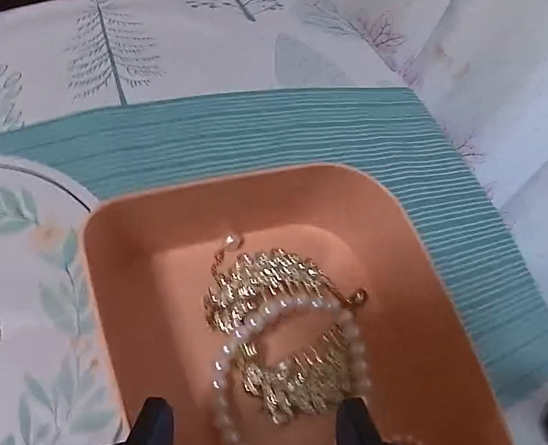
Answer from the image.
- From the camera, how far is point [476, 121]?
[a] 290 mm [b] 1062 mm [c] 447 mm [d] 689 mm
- [c]
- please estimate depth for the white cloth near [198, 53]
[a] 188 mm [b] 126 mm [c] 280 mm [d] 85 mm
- [c]
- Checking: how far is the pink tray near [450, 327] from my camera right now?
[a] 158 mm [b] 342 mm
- [a]
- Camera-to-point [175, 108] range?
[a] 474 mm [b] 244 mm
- [b]
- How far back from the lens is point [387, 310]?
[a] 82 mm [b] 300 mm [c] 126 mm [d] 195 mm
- [d]
